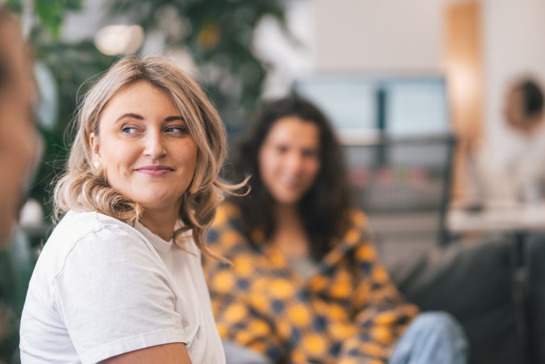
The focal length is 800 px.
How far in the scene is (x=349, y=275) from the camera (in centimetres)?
208

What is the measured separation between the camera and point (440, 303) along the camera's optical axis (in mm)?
2235

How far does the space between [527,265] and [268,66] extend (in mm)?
2161

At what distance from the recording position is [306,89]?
3.53 m

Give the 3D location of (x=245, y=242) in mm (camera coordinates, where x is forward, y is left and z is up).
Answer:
(2021, 68, -152)

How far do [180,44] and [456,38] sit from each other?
5332mm

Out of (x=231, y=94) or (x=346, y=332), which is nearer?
(x=346, y=332)

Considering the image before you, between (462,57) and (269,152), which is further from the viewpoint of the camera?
(462,57)

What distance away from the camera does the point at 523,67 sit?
7504 millimetres

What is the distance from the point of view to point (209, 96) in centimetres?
105

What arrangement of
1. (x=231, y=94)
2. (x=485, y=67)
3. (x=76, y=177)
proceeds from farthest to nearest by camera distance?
(x=485, y=67)
(x=231, y=94)
(x=76, y=177)

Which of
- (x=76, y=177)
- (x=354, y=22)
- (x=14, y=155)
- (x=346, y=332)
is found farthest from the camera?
(x=354, y=22)

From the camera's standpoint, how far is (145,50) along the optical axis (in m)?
3.77

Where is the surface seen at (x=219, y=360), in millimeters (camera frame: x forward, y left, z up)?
(1048, 69, -235)

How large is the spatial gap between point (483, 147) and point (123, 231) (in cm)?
689

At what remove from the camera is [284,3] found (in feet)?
15.6

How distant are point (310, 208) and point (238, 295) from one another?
1.29ft

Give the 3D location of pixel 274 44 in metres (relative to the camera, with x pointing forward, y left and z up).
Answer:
(7.96, -0.02, 1.36)

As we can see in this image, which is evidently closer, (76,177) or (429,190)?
(76,177)

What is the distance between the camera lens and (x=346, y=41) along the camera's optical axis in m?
5.31

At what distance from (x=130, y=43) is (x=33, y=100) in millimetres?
3260

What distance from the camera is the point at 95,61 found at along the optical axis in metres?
2.05

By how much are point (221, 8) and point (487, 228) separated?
171cm
